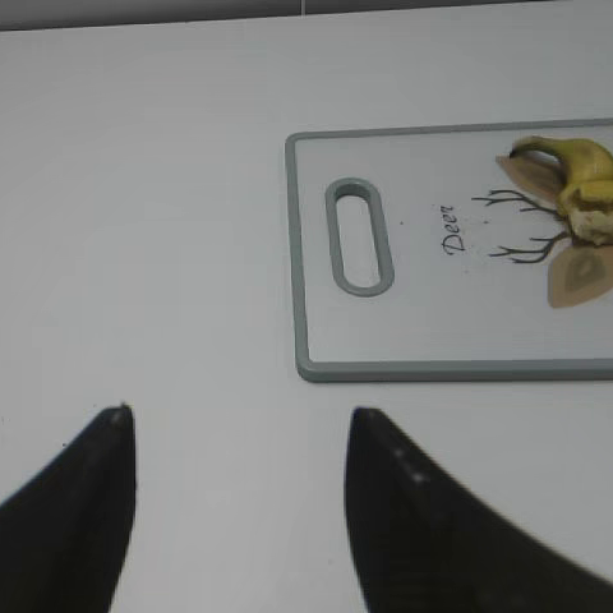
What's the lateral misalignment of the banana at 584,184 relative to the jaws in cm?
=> right 23.4
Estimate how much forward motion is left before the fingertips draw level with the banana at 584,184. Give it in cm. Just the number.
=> 32.2
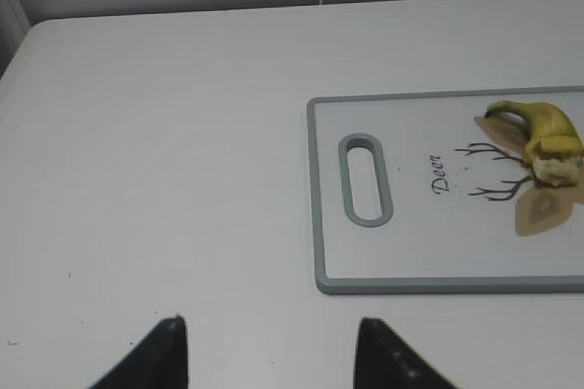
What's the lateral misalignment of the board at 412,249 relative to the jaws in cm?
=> right 11.4
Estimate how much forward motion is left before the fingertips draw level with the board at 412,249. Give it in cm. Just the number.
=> 26.0
